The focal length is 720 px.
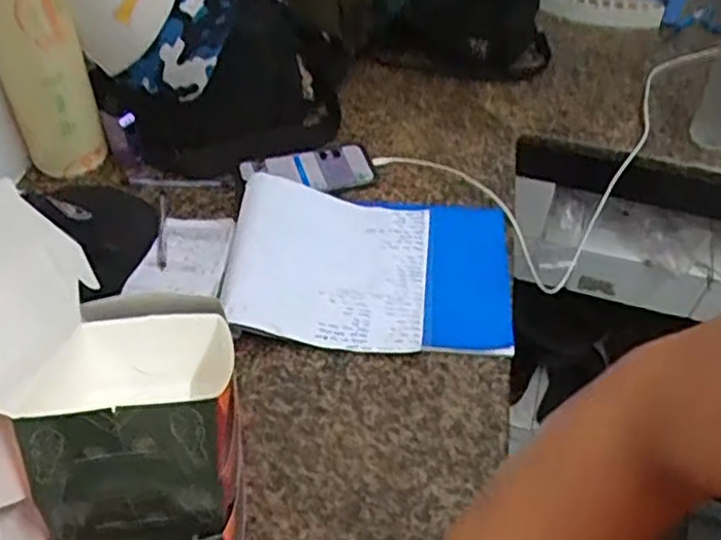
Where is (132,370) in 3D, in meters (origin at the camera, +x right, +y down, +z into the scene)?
(-0.188, 0.083, 0.594)

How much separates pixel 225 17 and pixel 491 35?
37.6 centimetres

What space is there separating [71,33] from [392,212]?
0.408 m

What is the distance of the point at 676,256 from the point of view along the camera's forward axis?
105.6cm

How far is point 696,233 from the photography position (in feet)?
3.303

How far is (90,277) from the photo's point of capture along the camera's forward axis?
62.3 cm

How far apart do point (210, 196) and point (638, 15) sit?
74.4 cm

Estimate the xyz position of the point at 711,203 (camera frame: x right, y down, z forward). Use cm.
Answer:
(46.9, -8.9, 95.4)

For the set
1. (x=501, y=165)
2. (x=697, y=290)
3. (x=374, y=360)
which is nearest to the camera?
(x=374, y=360)

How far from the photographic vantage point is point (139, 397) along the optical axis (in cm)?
59.6

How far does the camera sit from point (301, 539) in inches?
23.88

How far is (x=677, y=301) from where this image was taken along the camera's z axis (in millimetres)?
1109

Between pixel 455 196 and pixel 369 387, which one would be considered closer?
pixel 369 387

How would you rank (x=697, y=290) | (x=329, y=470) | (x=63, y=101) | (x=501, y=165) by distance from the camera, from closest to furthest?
1. (x=329, y=470)
2. (x=63, y=101)
3. (x=501, y=165)
4. (x=697, y=290)

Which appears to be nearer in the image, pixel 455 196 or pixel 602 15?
pixel 455 196

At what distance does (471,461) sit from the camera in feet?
2.157

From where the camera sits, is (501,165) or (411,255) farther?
(501,165)

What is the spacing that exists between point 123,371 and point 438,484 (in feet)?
0.953

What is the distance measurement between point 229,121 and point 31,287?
0.414 meters

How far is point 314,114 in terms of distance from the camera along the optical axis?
0.937 m

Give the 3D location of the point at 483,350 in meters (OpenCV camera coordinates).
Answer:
(0.125, 0.083, 0.731)

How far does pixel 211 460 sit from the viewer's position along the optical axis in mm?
455

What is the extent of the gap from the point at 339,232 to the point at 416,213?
0.315 feet
